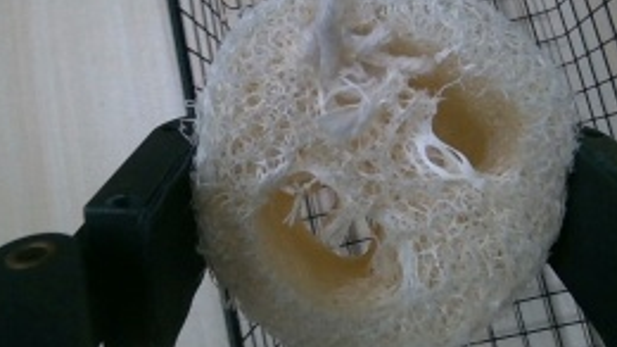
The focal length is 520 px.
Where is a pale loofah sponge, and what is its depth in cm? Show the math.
Position in the image: (387, 139)
Endpoints: (197, 128), (560, 211)
Apparent span = √((560 - 197)² + (211 - 128)²) = 372 px
Actual span ≈ 5.0 cm
Depth = focal length × actual span / apparent span = 520 × 5.0 / 372 = 7.0 cm
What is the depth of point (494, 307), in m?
0.07
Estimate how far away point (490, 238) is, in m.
0.07
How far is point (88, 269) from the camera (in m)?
0.07
